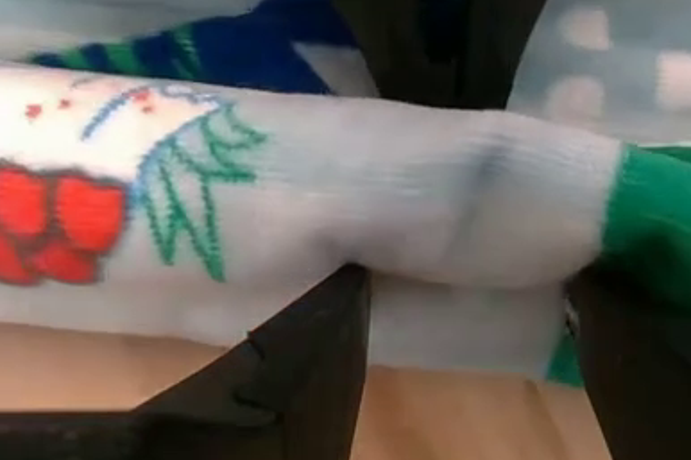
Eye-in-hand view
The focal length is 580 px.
Please give the horizontal and the vertical move that line up the jaws with the red motif at [18, 224]. Give it in mm.
Correction is 82 millimetres left and 14 millimetres up.

